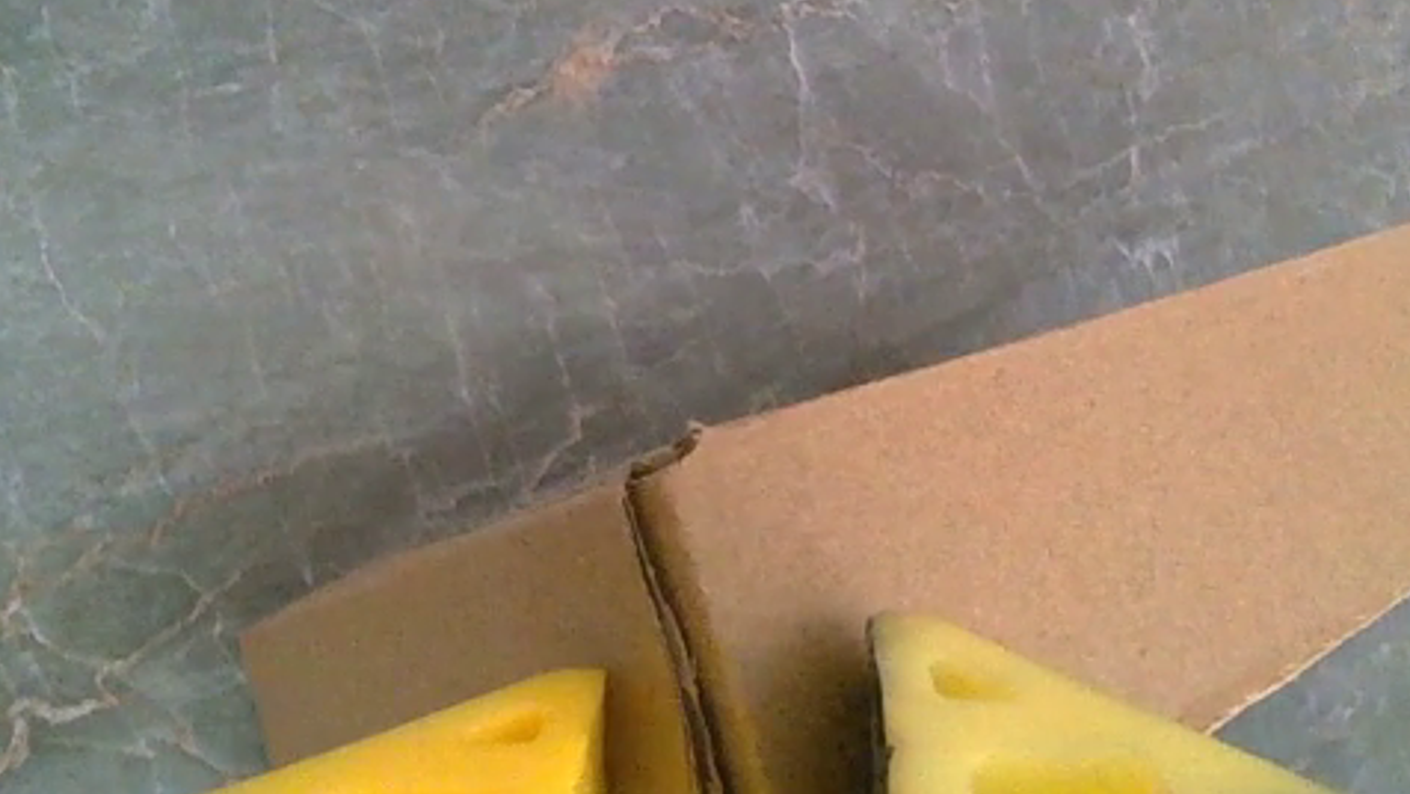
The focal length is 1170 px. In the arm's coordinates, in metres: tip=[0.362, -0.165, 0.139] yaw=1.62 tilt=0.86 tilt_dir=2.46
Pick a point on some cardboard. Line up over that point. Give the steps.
Cardboard: at (1171, 496)
Where the gripper would land: (725, 694)
Gap right in the picture ≈ 0.054 m
Gap up in the picture ≈ 0.013 m
Picture right, in the arm's axes = (cos(yaw), sin(yaw)) = (cos(1.62), sin(1.62)) = (-0.049, 0.999)
Picture up, in the arm's axes = (-sin(yaw), cos(yaw)) = (-0.999, -0.049)
Move = gap right × picture right + gap up × picture up = 0.054 × (-0.049, 0.999) + 0.013 × (-0.999, -0.049) = (-0.016, 0.053) m
New position = tip + move = (0.362, -0.165) + (-0.016, 0.053) = (0.346, -0.112) m
Length of the move = √((-0.016)² + 0.053²) = 0.055 m
Lined up before the move (within 0.02 m)? 0.055 ≥ 0.02, so no
